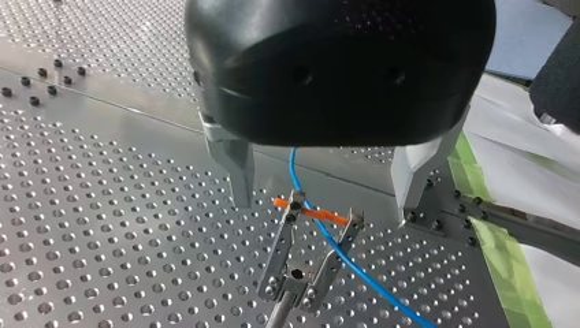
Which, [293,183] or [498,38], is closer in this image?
[293,183]

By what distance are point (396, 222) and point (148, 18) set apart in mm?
546

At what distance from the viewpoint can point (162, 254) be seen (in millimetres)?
336

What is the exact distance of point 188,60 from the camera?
62.7 cm

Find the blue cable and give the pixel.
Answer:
(327, 237)

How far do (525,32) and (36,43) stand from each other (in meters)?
1.244

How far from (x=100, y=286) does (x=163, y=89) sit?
311 mm

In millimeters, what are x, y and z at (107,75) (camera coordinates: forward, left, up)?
(527, 237, 128)

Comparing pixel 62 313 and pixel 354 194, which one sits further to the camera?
pixel 354 194

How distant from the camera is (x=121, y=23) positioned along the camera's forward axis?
2.175 feet

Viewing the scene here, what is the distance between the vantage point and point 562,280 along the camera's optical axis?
0.454 m

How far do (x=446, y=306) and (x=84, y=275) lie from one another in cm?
30.3

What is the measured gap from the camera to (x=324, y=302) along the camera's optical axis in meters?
0.341

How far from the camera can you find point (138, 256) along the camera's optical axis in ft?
1.070

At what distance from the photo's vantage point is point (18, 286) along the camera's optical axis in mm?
279

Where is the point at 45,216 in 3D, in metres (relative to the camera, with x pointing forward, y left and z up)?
(0.330, 0.197, -0.031)

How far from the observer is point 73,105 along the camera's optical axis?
0.456 m

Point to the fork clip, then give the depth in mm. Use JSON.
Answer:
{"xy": [281, 253], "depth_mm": 184}

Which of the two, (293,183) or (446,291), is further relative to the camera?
(293,183)
